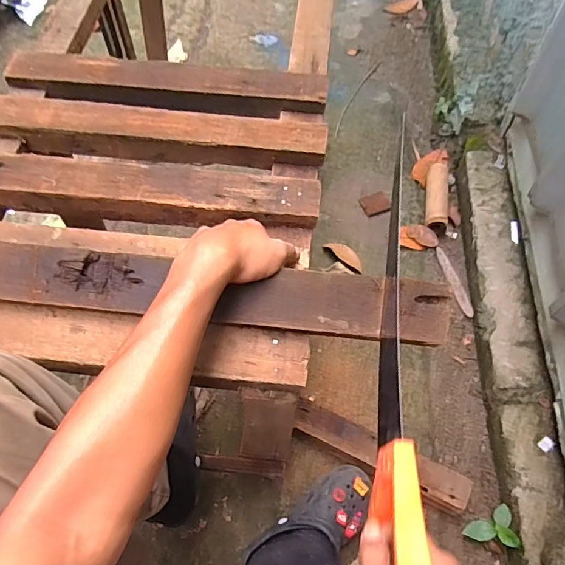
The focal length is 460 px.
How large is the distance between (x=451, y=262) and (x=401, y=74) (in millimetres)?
668

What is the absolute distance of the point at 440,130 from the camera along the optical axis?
130.2 centimetres

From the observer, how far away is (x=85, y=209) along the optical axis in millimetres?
580

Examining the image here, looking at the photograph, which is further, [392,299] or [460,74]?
[460,74]

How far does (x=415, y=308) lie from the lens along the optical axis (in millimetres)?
449

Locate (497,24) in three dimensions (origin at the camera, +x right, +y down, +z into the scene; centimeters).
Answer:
(52.8, -61.8, 128.3)

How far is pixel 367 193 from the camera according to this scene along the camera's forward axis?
1168 millimetres

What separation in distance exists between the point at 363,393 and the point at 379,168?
59.8 centimetres

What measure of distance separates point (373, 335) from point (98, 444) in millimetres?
270

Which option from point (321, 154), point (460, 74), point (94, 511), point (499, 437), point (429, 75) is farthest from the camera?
point (429, 75)

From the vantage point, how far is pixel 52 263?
17.87 inches

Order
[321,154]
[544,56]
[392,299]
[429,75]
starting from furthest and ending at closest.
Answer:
[429,75], [544,56], [321,154], [392,299]

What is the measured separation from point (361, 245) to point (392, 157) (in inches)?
11.49

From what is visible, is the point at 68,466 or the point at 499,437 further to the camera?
the point at 499,437

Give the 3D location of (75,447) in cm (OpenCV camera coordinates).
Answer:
(-13.3, 10.7, 27.5)

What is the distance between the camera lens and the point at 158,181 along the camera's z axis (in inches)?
22.54

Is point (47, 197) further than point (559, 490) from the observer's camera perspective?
No

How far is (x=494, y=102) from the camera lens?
1.20 meters

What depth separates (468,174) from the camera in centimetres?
114.8

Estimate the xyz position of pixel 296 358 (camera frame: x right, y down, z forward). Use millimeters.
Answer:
(13, 79, 447)

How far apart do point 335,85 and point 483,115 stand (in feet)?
1.38

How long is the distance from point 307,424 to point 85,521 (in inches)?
22.75

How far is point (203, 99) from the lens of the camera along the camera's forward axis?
69.4 centimetres
